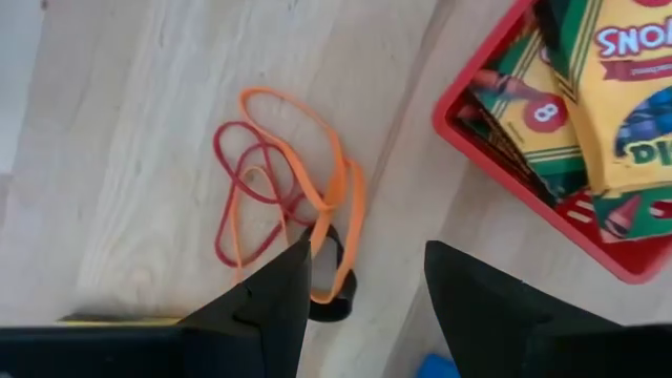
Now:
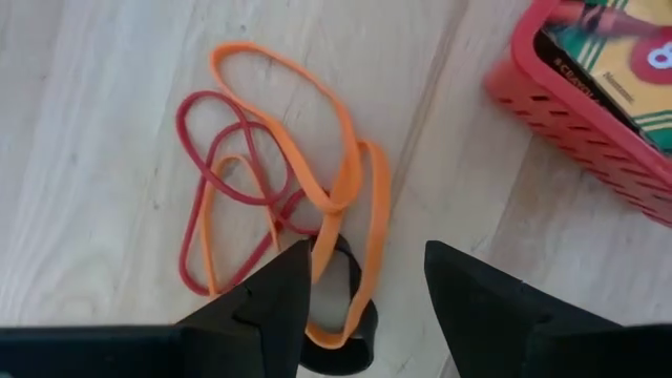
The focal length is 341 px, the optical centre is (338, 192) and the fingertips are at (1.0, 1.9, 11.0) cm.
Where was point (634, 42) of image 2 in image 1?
[526, 103]
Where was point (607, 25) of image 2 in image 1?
[511, 89]
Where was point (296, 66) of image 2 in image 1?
[300, 104]
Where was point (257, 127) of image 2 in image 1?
[272, 147]
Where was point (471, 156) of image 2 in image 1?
[426, 171]
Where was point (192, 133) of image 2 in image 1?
[225, 150]
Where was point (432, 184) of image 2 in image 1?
[398, 189]
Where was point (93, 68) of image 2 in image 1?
[153, 102]
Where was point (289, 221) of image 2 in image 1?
[294, 214]
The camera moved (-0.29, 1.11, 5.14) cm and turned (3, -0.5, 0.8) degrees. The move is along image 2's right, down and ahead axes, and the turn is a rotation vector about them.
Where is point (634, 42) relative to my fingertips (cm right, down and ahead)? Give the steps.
In image 1: (526, 103)
Lens distortion: small
With the camera's turn undone = (526, 103) rotated by (-3, 0.5, -0.8) degrees = (526, 119)
Shift in x = 526 - 634 = -108 px
Pixels from centre = 526 - 338 = 188 px
Depth = (focal length · move right - pixels from centre · move ahead) / shift = (341 · (-0.29) - 188 · 5.14) / (-108) = (-98.89 - 966.32) / (-108) = -1065.21 / (-108) = 9.9 cm
Right of the camera = (x - centre x) · depth / focal length = (634 - 338) · 9.9 / 341 = 8.6 cm
Down from the camera = (y - centre y) · depth / focal length = (42 - 192) · 9.9 / 341 = -4.4 cm
From the fingertips = (right, down, depth) - fingertips = (8.6, -4.4, 9.9) - (1.0, 1.9, 11.0) = (7.6, -6.3, -1.1) cm
Would closing now pinch that exact spot? no
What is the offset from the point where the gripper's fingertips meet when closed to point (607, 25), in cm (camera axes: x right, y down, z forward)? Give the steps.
In image 1: (511, 89)
Lens distortion: small
With the camera's turn undone = (511, 89) rotated by (-3, 0.5, -0.8) degrees = (511, 105)
Shift in x = 511 - 607 = -96 px
Pixels from centre = 511 - 338 = 173 px
Depth = (focal length · move right - pixels from centre · move ahead) / shift = (341 · (-0.29) - 173 · 5.14) / (-96) = (-98.89 - 889.22) / (-96) = -988.11 / (-96) = 10.3 cm
Right of the camera = (x - centre x) · depth / focal length = (607 - 338) · 10.3 / 341 = 8.1 cm
Down from the camera = (y - centre y) · depth / focal length = (25 - 192) · 10.3 / 341 = -5.0 cm
From the fingertips = (right, down, depth) - fingertips = (8.1, -5.0, 10.3) - (1.0, 1.9, 11.0) = (7.1, -6.9, -0.7) cm
Would closing now pinch that exact spot? no
